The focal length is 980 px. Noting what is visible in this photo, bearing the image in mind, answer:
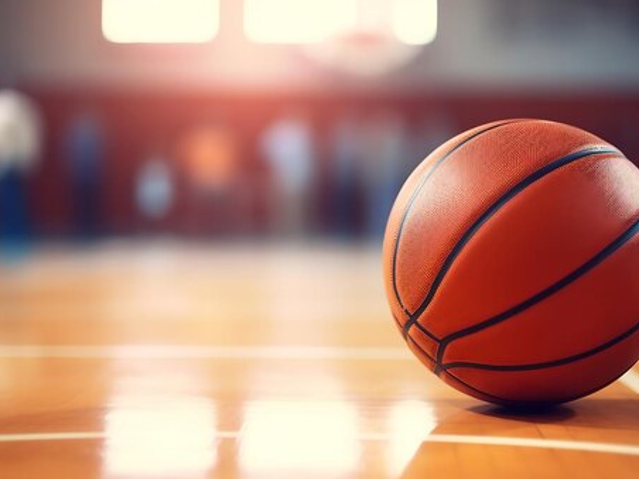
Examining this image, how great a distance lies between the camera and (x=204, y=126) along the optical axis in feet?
41.2

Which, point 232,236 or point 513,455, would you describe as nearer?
point 513,455

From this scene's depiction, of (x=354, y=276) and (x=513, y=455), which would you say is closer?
(x=513, y=455)

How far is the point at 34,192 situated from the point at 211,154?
7.47ft

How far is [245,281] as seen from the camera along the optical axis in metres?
5.56

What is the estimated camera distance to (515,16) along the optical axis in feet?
38.4

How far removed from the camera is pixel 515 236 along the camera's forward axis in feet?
6.02

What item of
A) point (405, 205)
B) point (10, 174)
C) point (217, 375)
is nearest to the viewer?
point (405, 205)

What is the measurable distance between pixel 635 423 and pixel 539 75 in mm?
10518

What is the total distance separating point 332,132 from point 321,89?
2.13ft

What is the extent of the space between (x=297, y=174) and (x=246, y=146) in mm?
749

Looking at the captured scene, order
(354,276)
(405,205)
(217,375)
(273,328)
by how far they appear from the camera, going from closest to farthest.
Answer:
1. (405,205)
2. (217,375)
3. (273,328)
4. (354,276)

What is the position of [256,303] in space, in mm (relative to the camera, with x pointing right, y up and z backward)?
(-282, -285, -4400)

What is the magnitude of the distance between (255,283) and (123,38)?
7.20m

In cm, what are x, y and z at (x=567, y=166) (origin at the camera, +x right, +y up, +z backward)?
(49, 14, -190)

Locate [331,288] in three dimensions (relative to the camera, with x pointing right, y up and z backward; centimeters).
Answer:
(6, -26, -513)

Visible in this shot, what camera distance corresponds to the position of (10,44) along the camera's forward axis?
1191cm

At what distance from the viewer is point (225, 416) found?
2005 millimetres

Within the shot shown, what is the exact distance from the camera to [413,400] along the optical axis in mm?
2161

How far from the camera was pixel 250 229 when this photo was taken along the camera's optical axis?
12529mm

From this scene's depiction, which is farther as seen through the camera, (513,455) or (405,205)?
(405,205)

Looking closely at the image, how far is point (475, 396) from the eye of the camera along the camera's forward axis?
2.01 metres

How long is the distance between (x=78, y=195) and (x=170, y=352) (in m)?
10.0
